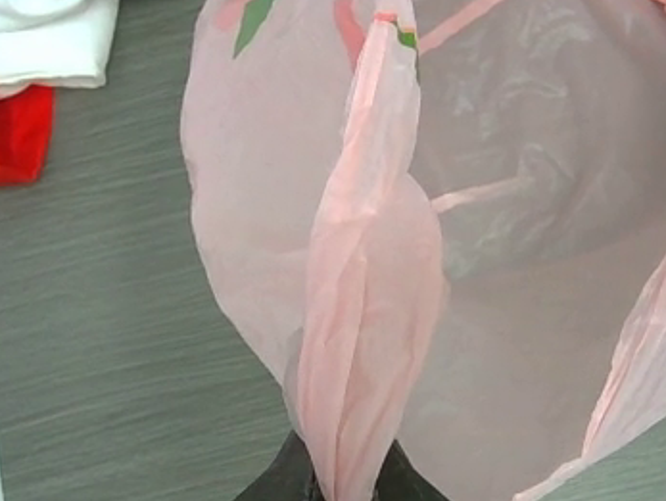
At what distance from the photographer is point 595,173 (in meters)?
0.396

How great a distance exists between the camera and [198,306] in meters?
0.418

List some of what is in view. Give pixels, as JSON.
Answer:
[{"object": "bag", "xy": [369, 267]}]

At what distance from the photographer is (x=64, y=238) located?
441mm

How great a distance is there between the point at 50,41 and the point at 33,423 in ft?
0.699

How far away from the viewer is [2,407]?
424mm

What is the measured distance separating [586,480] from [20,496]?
305 mm

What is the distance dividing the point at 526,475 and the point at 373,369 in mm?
283

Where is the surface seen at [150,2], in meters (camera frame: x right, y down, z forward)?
(-0.107, -0.145, 0.464)

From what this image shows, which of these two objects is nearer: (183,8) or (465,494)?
(465,494)

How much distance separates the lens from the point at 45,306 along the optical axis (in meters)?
0.434

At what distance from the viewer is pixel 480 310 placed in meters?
0.391

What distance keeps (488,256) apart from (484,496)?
0.123m

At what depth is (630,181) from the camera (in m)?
0.396

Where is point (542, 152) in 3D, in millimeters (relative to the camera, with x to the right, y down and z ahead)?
(109, -50, 396)

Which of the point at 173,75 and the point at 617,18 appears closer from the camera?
the point at 617,18

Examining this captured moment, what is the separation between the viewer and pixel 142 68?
0.456m

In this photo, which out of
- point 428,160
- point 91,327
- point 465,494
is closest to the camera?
point 465,494
